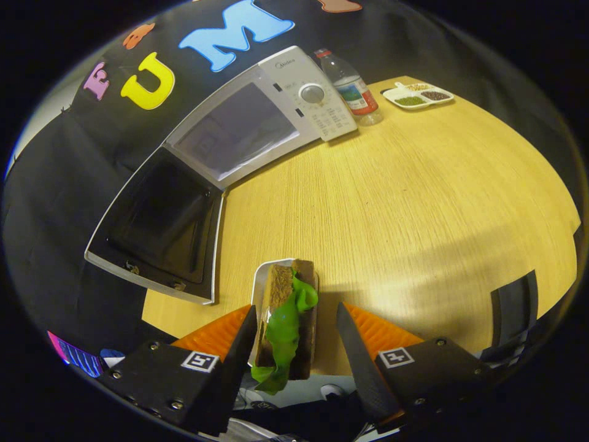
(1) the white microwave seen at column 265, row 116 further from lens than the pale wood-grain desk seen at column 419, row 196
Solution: yes
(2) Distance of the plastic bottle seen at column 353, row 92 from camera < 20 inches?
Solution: yes
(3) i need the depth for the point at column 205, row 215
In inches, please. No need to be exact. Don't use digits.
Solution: sixteen inches
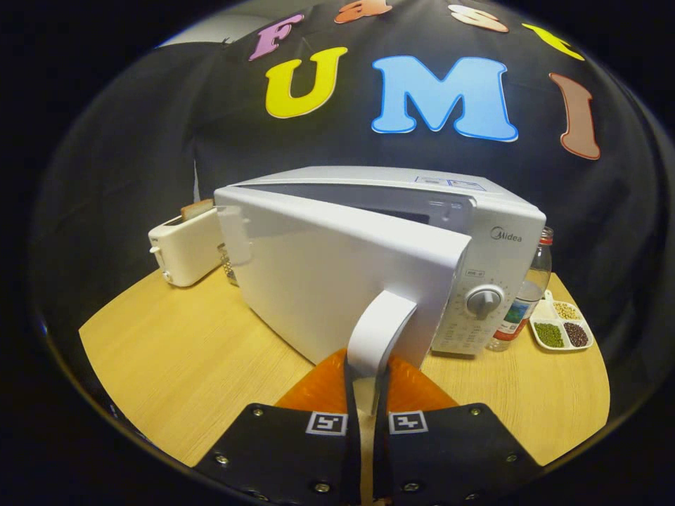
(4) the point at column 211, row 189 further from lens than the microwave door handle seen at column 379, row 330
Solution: yes
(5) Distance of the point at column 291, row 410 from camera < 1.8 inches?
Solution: no
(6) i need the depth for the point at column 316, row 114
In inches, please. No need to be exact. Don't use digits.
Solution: twenty-two inches
